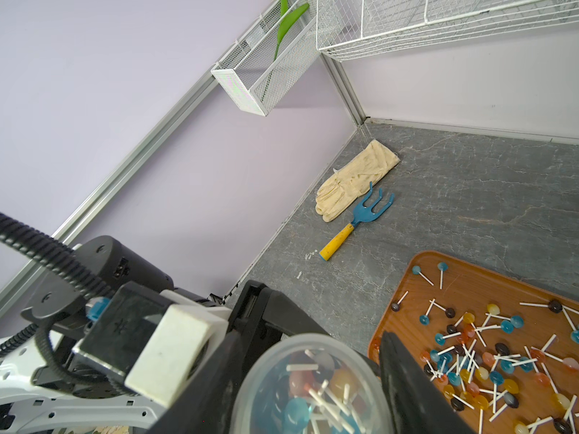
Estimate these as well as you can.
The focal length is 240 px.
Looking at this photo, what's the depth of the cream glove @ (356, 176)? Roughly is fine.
64 cm.
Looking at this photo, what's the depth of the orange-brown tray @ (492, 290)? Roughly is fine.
35 cm.
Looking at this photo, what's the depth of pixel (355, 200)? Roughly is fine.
62 cm.
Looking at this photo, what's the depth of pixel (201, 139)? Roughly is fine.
61 cm.
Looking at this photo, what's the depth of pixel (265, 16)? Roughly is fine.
57 cm.
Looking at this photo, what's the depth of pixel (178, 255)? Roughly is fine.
66 cm.
